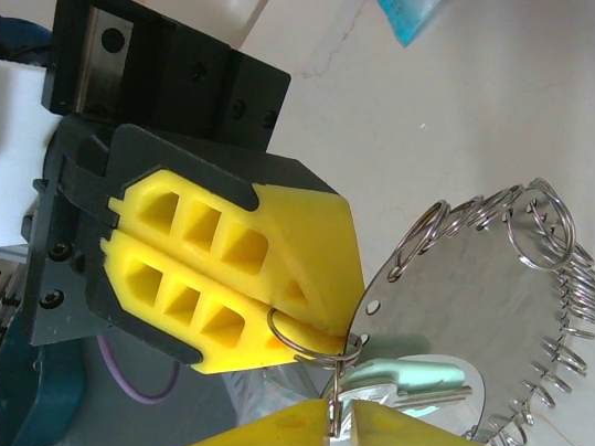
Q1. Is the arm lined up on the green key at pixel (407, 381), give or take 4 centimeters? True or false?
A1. True.

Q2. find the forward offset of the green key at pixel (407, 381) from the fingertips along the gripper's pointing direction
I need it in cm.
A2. 2.1

